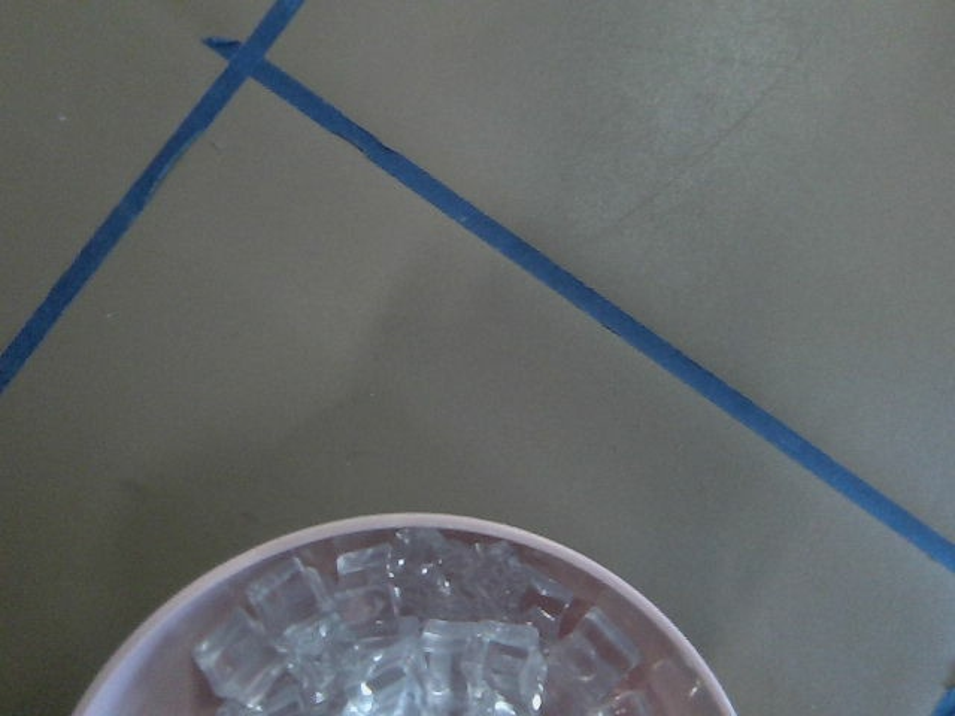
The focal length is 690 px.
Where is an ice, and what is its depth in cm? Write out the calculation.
Location: (240, 664)
Opposite edges: (213, 632), (266, 691)
Apparent size = √((266 − 213)² + (691 − 632)²) = 79 px
Actual size ≈ 2.7 cm
Depth = focal length × actual size / apparent size = 690 × 2.7 / 79 = 23.6 cm
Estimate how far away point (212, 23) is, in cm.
29.1
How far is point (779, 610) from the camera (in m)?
0.29
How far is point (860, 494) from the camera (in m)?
0.30
